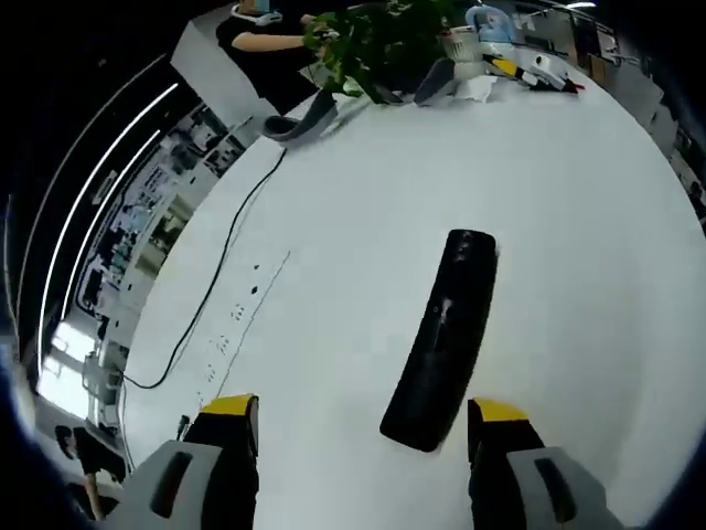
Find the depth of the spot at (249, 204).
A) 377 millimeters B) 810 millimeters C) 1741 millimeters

A

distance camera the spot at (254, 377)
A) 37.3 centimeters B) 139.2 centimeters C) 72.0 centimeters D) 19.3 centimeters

D

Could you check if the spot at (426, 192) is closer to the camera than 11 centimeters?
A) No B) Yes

A

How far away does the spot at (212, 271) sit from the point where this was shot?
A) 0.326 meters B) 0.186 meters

A

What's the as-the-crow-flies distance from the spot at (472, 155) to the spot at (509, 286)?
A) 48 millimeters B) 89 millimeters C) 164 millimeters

C

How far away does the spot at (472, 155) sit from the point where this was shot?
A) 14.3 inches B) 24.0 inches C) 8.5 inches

C

